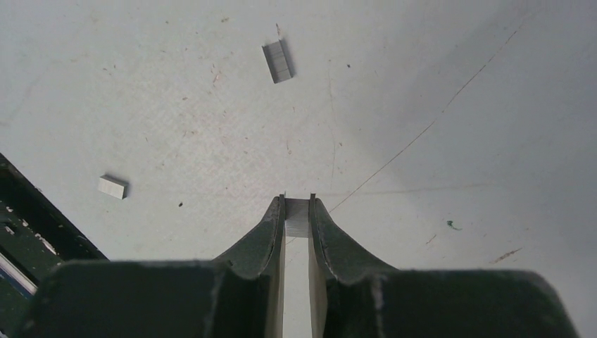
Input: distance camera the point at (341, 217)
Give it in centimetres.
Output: I'd estimate 23.3 cm.
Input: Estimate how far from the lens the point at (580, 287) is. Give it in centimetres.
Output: 22.4 cm.
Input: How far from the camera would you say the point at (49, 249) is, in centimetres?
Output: It's about 27.4 cm away.
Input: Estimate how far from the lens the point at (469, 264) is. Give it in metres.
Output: The depth is 0.230 m.
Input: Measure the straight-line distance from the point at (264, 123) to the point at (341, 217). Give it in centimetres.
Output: 9.2 cm or so.
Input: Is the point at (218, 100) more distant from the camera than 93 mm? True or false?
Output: True.
